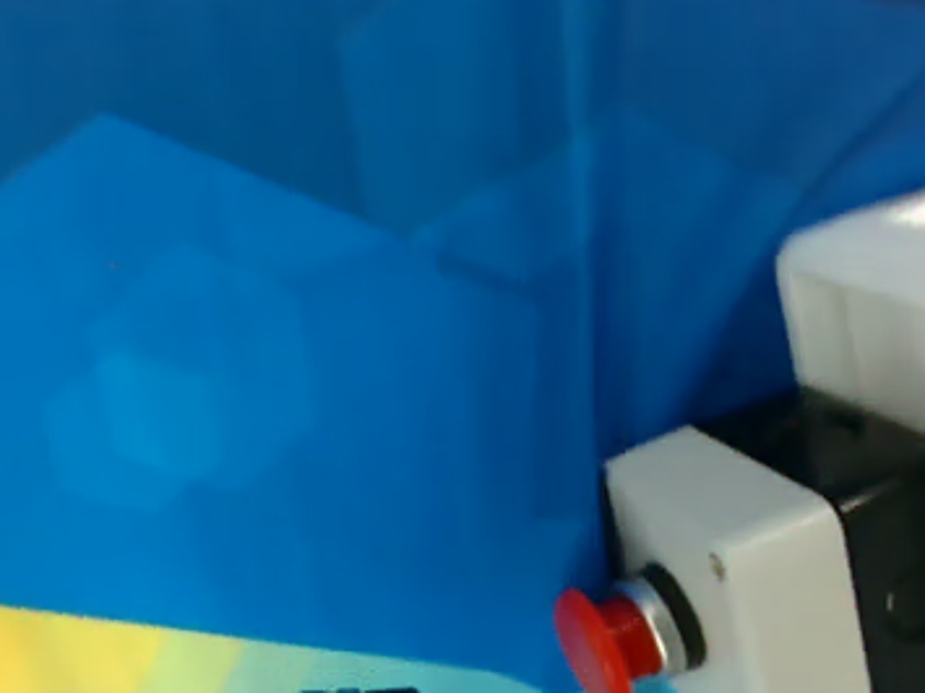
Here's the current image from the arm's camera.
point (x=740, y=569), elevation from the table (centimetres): 6.7
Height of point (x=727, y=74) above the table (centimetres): 0.0
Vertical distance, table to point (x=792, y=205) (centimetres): 0.0
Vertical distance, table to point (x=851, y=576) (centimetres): 6.9
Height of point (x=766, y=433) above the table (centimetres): 2.3
